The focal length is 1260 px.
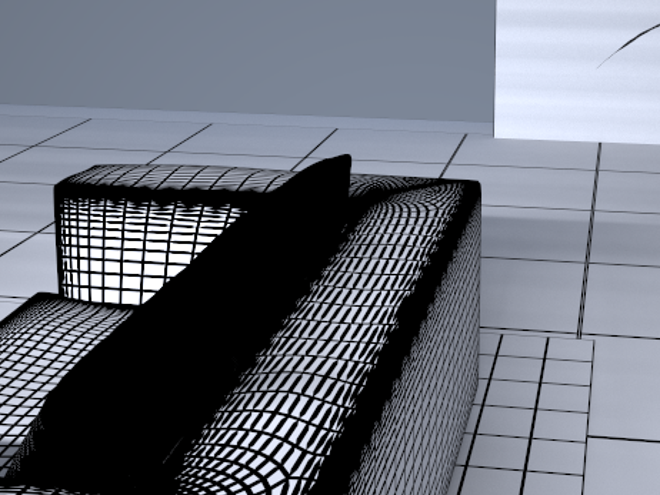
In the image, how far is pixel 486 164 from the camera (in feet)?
16.7

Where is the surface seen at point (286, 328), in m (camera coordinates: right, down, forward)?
(-0.06, 0.12, 1.86)

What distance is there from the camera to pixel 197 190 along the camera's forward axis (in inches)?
103

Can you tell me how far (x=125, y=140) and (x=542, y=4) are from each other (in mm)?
1930

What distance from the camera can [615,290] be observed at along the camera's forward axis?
363 cm

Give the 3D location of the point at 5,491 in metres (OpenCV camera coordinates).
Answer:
(-0.35, 0.26, 1.41)

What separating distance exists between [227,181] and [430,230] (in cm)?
54

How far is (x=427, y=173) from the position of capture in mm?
4980

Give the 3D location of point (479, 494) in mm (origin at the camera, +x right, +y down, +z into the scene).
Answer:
(294, 478, 2510)

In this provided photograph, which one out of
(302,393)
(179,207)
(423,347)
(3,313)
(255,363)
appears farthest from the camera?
(3,313)

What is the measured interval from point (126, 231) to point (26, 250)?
5.00 feet

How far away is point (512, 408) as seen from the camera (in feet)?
9.44

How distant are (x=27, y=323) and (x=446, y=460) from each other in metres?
0.88

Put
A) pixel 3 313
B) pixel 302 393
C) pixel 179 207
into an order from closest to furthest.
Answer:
pixel 302 393 < pixel 179 207 < pixel 3 313

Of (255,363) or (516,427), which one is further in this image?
(516,427)

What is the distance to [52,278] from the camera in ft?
12.5

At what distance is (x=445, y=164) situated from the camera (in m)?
5.11

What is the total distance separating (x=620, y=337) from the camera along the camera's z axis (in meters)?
3.28

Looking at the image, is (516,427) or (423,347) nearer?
(423,347)

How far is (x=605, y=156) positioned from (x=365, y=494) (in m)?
3.89

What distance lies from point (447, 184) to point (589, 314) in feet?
3.23

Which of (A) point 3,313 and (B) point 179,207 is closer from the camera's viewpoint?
(B) point 179,207

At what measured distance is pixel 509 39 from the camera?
17.8 ft
